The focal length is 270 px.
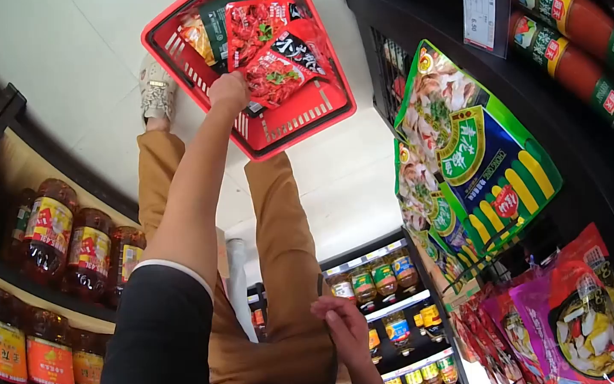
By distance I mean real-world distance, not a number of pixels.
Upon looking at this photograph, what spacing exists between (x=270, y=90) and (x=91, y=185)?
0.67 metres

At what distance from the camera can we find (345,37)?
2.197 feet

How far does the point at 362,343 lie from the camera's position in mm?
361

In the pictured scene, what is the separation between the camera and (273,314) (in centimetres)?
56.3

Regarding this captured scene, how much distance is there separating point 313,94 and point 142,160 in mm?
462

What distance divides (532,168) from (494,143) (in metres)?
0.06

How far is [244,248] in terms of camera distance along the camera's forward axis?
51.05 inches

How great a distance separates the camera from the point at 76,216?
1.946 ft

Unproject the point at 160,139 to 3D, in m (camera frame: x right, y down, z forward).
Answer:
(-0.349, -0.122, 0.550)

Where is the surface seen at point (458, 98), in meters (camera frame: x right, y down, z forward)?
(0.181, -0.110, 0.263)

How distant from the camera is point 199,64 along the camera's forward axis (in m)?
0.48

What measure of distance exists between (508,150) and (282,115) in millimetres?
542

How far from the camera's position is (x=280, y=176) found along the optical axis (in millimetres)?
746

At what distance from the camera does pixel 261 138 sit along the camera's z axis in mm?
666

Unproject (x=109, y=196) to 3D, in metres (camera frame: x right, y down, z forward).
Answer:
(-0.683, 0.024, 0.727)

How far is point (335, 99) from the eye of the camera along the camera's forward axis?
61.3 centimetres
